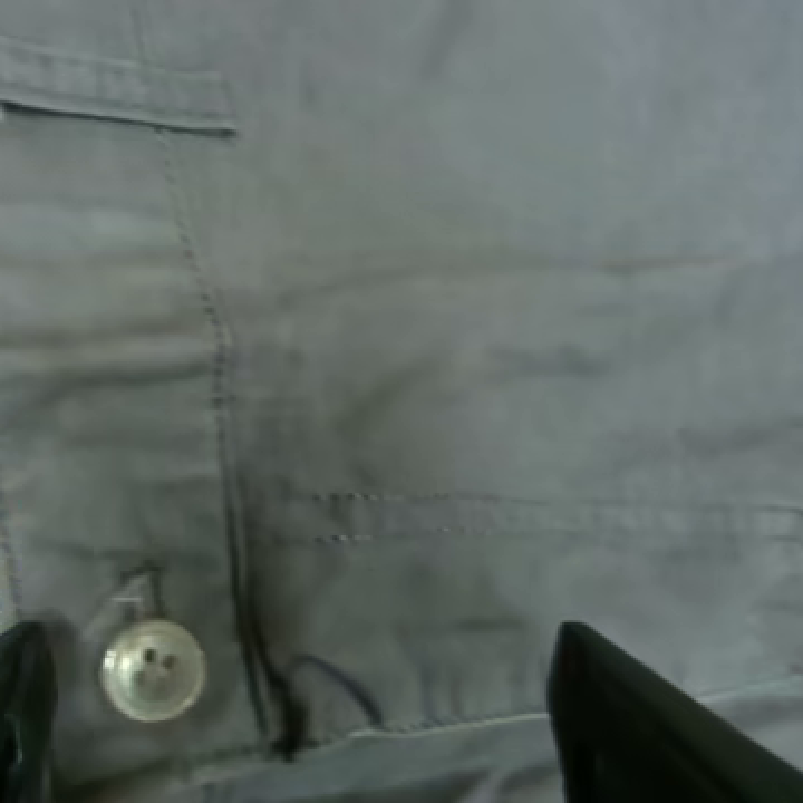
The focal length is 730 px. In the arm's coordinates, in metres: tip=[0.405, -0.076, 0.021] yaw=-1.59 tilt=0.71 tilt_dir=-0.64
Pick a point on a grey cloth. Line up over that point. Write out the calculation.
Grey cloth: pixel (489, 300)
Where the gripper would land: (228, 620)
Gap right in the picture ≈ 0.062 m
Gap up in the picture ≈ 0.063 m
Picture right, in the arm's axes = (cos(yaw), sin(yaw)) = (cos(-1.59), sin(-1.59)) = (-0.019, -1.000)
Picture up, in the arm's axes = (-sin(yaw), cos(yaw)) = (1.000, -0.019)
Move = gap right × picture right + gap up × picture up = 0.062 × (-0.019, -1.000) + 0.063 × (1.000, -0.019) = (0.062, -0.063) m
Goal = tip + move = (0.405, -0.076) + (0.062, -0.063) = (0.467, -0.139) m
Distance to move = √(0.062² + (-0.063)²) = 0.088 m
Lined up already (within 0.02 m)? 0.088 ≥ 0.02, so no
